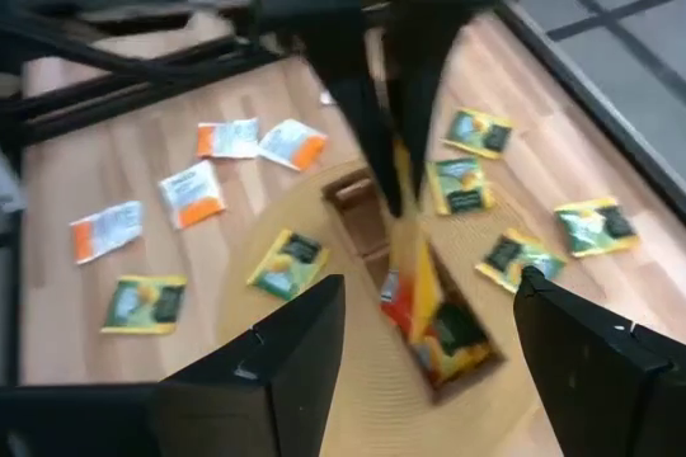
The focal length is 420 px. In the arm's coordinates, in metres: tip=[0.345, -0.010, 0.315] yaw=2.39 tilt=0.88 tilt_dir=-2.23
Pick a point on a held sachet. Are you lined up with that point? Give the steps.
Held sachet: at (417, 290)
Spot straight below the gripper: (449, 413)
Error right in the image ~ -0.008 m
Error up in the image ~ 0.013 m
Image right, in the arm's axes = (cos(yaw), sin(yaw)) = (cos(2.39), sin(2.39)) = (-0.731, 0.683)
Image up, in the arm's axes = (-sin(yaw), cos(yaw)) = (-0.683, -0.731)
Move = error right * image right + error up * image up = -0.008 * (-0.731, 0.683) + 0.013 * (-0.683, -0.731) = (-0.003, -0.015) m
New position = tip + move = (0.345, -0.010) + (-0.003, -0.015) = (0.342, -0.025) m
Distance to move = sqrt((-0.003)**2 + (-0.015)**2) = 0.015 m
Lined up (within 0.02 m)? 0.015 < 0.02, so yes
